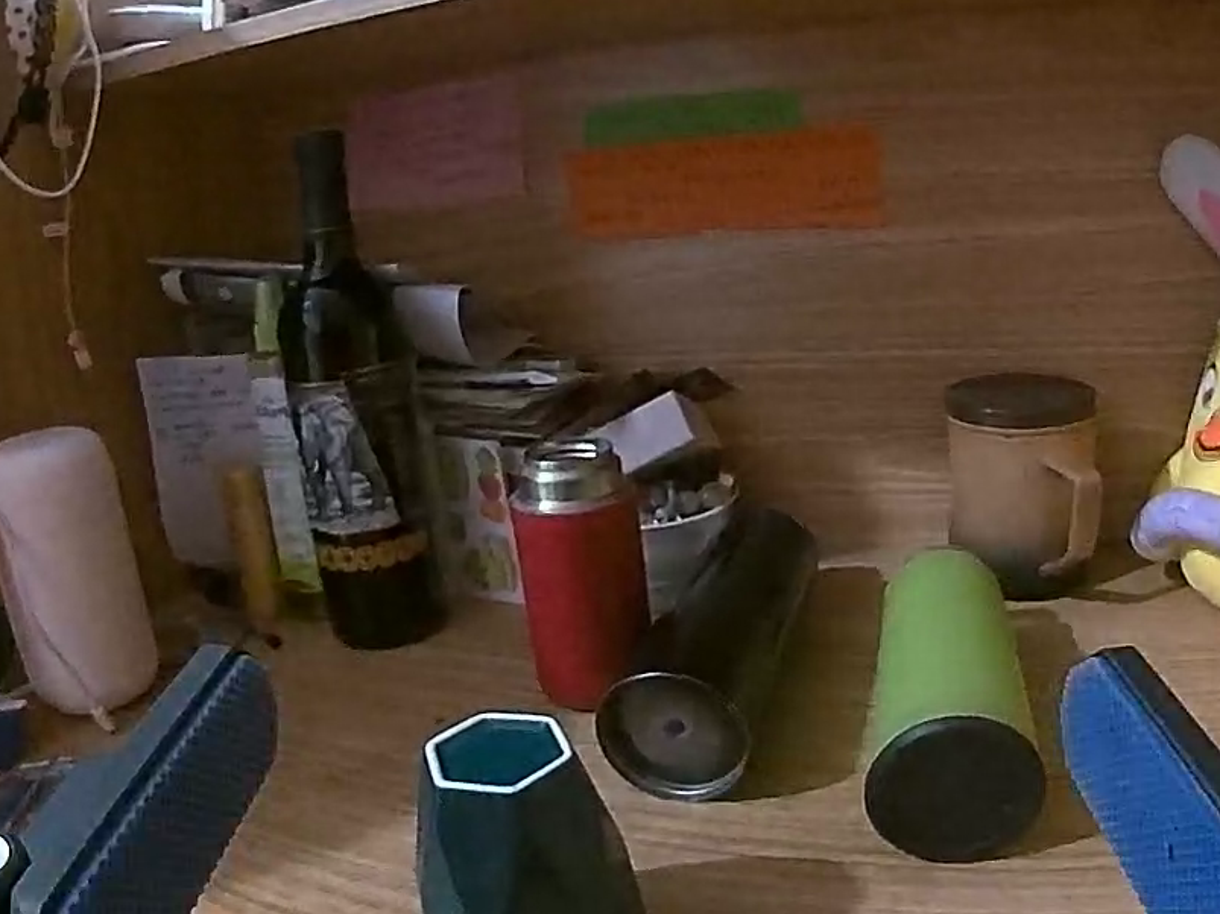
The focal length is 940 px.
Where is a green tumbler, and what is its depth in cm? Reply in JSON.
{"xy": [956, 775], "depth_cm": 29.8}
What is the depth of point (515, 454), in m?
0.56
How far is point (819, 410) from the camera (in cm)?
60.9
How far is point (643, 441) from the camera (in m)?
0.57
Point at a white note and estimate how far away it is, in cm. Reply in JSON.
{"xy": [196, 397], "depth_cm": 55.8}
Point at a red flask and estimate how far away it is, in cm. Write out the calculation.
Pixel: (576, 507)
Opposite edges: (523, 581), (643, 567)
Size in pixels = sqrt((643 - 523)^2 + (581 - 567)^2) = 121 px
Real size: about 5.7 cm
Distance from the camera = focal length * real size / size in pixels = 940 * 5.7 / 121 = 44.3 cm
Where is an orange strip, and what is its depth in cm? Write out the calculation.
Pixel: (813, 178)
Opposite edges: (568, 192), (880, 175)
Size in pixels = sqrt((880 - 568)^2 + (192 - 175)^2) = 312 px
Real size: about 20.9 cm
Distance from the camera = focal length * real size / size in pixels = 940 * 20.9 / 312 = 63.0 cm
